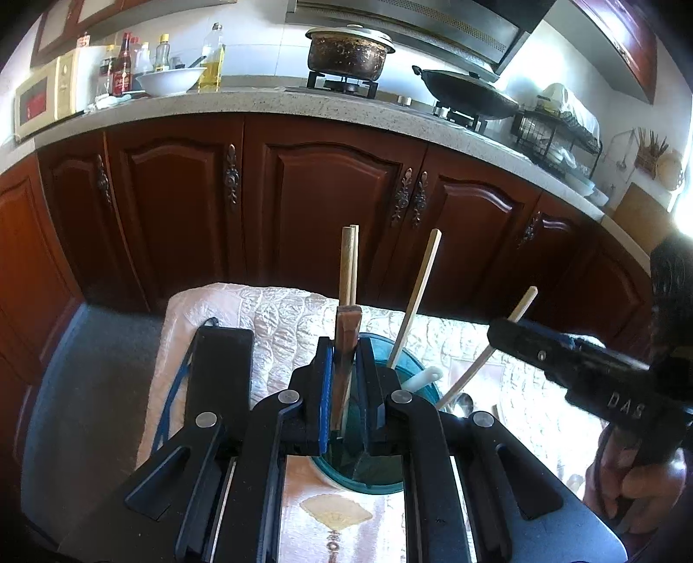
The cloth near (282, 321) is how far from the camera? Approximately 0.316 meters.
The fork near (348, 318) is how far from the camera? Approximately 0.108 meters.
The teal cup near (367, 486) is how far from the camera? Approximately 0.140 meters.
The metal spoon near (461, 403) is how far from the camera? Approximately 0.299 meters.
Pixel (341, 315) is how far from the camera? Approximately 0.108 meters.
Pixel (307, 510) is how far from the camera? Approximately 0.191 meters.
